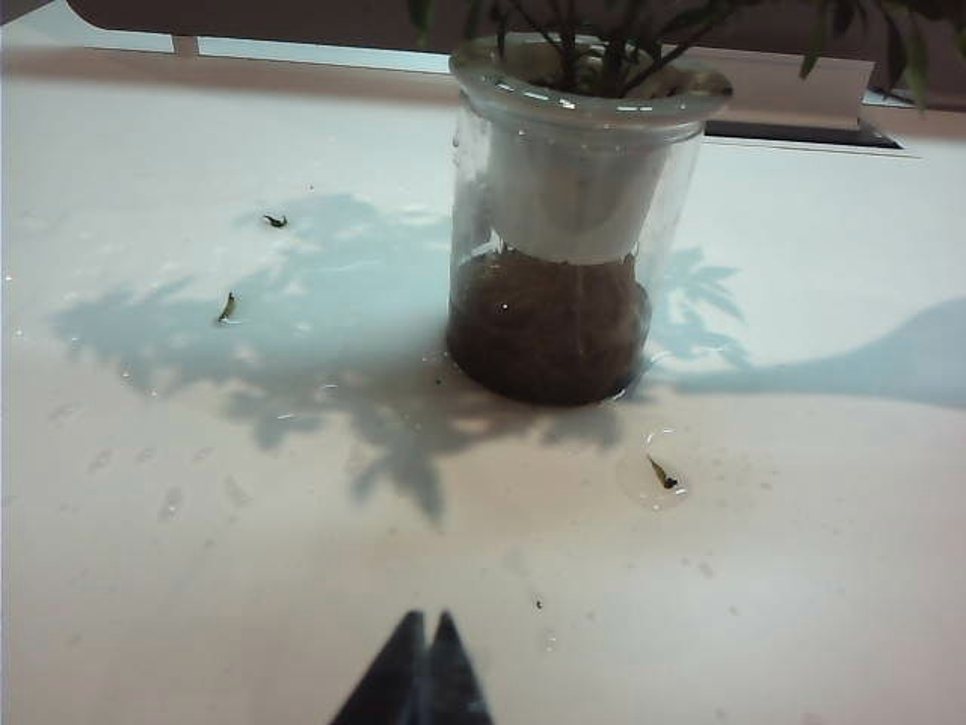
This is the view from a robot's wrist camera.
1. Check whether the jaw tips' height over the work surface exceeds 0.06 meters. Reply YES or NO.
YES
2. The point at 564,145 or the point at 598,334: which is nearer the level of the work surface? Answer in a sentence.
It's the point at 598,334.
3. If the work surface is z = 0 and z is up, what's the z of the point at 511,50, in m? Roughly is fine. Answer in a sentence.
Its height is 0.14 meters.
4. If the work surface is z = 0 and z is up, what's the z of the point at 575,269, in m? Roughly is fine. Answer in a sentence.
It's 0.07 meters up.
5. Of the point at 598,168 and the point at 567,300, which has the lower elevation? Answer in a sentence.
It's the point at 567,300.
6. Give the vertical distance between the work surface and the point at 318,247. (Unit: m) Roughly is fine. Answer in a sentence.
It's 0.00 meters up.
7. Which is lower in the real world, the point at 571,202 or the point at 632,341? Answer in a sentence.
The point at 632,341 is lower.
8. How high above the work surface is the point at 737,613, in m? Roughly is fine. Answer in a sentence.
Its height is 0.00 meters.
